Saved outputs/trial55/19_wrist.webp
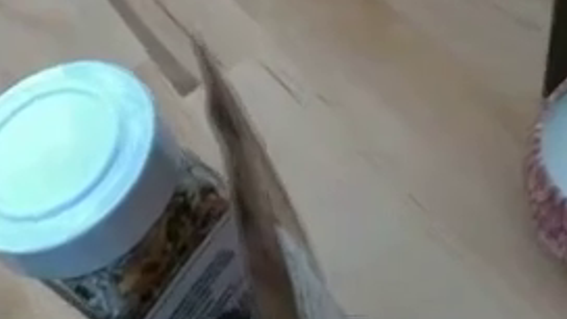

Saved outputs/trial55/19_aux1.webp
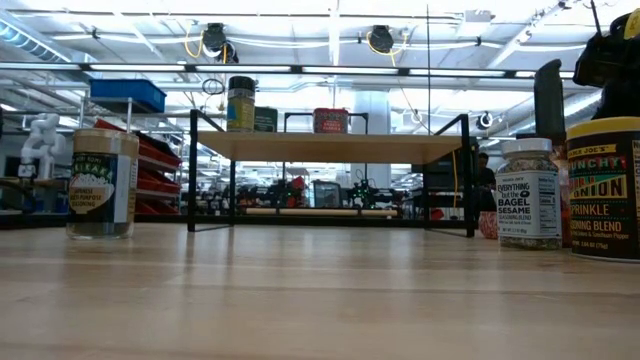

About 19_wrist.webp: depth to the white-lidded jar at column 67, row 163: 4.8 inches
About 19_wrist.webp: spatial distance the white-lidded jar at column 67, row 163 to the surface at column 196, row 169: 1.2 inches
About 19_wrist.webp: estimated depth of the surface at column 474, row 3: 10.5 inches
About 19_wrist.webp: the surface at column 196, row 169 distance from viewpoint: 5.7 inches
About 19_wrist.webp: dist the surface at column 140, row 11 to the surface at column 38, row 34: 2.1 inches
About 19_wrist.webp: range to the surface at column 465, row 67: 9.9 inches
